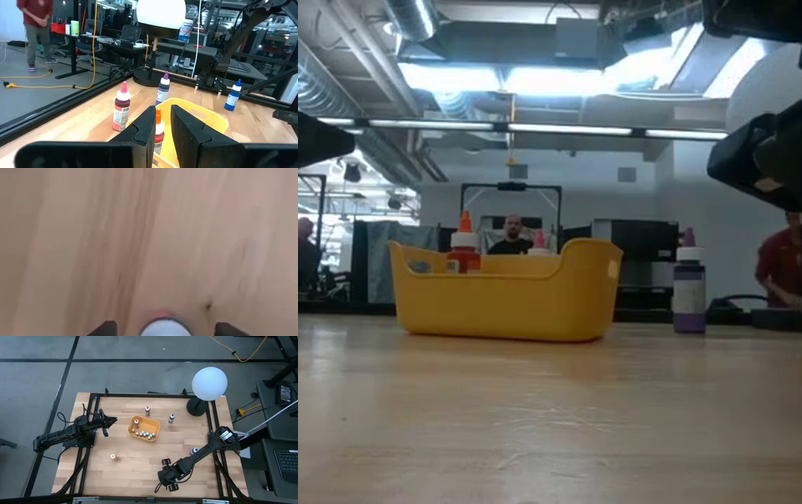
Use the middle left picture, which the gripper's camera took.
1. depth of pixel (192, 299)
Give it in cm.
12.8
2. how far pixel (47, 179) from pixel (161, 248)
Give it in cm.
5.4
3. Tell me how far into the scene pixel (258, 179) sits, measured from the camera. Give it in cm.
13.0
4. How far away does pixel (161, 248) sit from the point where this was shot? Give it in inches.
5.1
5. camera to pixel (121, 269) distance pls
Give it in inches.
5.1
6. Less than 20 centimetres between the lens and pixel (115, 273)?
yes
